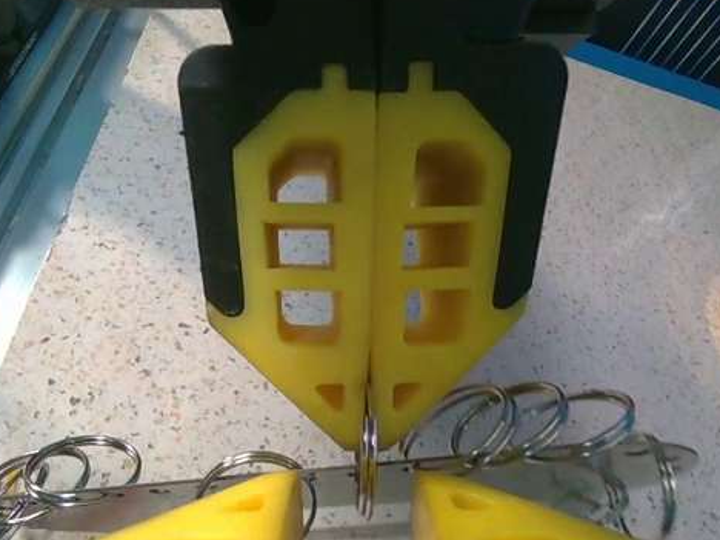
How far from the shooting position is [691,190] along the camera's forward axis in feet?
1.74

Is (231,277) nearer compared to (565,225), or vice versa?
(231,277)

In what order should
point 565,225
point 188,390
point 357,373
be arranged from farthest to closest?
1. point 565,225
2. point 188,390
3. point 357,373

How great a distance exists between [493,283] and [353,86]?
3.7cm

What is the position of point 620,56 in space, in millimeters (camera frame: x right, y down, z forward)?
(296, -243, 688)

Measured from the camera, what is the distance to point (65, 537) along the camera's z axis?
20.7 cm

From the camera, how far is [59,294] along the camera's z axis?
0.872 feet

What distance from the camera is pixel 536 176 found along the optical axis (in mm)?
88

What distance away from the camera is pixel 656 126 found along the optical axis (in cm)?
58.5

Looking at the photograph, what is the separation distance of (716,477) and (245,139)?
0.35m

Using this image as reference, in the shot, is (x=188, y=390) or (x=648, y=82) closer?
(x=188, y=390)

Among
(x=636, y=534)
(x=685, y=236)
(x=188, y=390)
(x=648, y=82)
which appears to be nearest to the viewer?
(x=188, y=390)

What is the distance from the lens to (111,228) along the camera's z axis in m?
0.30

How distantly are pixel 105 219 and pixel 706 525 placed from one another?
34.6cm

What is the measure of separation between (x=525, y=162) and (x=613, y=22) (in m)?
0.68

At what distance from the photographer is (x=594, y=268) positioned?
41.3 cm

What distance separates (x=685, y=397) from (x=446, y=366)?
0.33m

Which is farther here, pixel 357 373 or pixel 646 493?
pixel 646 493

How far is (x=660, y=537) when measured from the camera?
0.966ft

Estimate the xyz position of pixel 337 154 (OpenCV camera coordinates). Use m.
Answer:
(-0.003, -0.016, 0.085)

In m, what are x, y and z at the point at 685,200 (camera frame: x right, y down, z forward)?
(0.276, -0.059, 0.514)

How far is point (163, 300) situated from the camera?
28.2 centimetres

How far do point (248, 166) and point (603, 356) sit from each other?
1.079 feet
